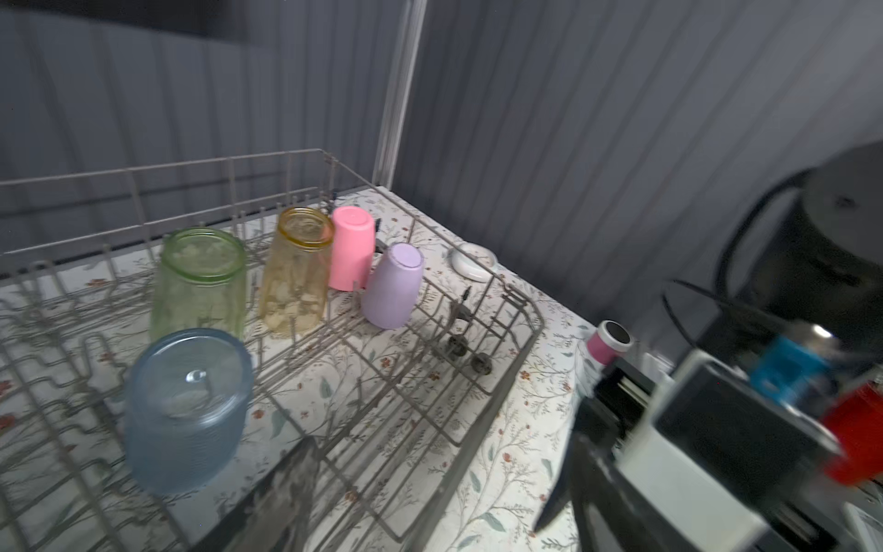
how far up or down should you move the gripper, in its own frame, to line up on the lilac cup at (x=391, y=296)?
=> Down by 12.2 cm
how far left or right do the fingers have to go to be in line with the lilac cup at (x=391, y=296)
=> Left by 6.4 cm
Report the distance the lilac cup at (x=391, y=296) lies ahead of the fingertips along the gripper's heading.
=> 30.3 cm
